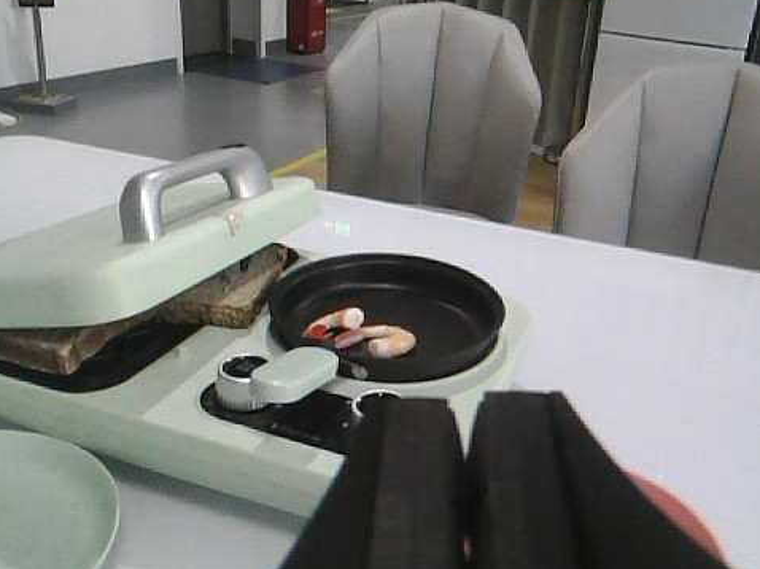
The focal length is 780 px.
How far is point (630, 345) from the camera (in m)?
0.689
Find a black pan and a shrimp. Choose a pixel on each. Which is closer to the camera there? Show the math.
Black pan: at (428, 298), depth ~ 60.9 cm
Shrimp: at (390, 342), depth ~ 51.8 cm
Compare the depths: 51.8 < 60.9
Closer: shrimp
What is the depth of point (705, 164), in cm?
131.1
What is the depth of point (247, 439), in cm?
42.1
